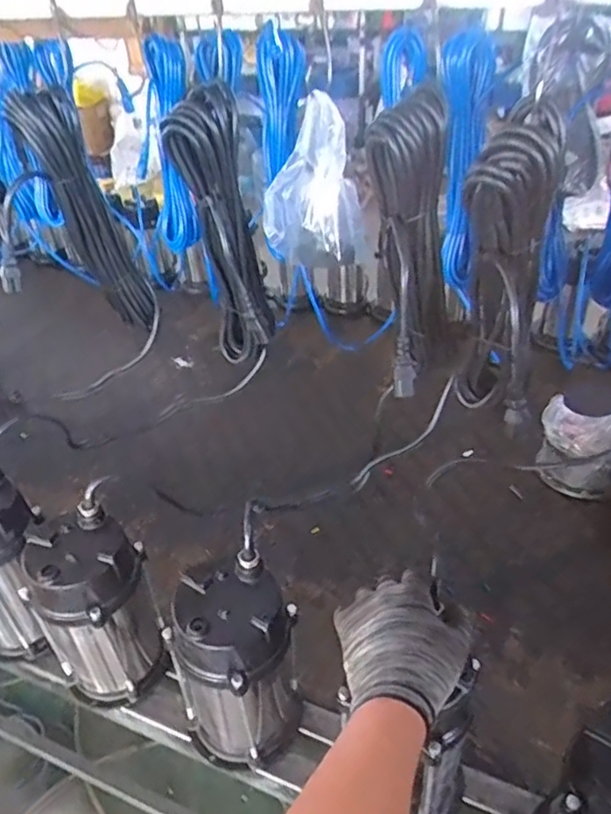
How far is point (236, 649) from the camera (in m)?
0.61
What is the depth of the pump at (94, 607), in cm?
76.2
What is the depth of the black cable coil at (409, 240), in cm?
66.7
